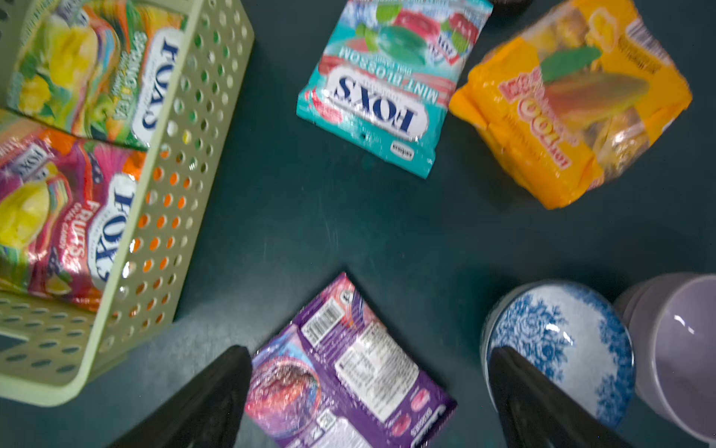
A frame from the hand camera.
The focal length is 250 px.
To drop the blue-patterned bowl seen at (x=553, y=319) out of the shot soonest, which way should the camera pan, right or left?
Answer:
Left
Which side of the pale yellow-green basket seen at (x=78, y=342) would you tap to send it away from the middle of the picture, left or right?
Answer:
Right
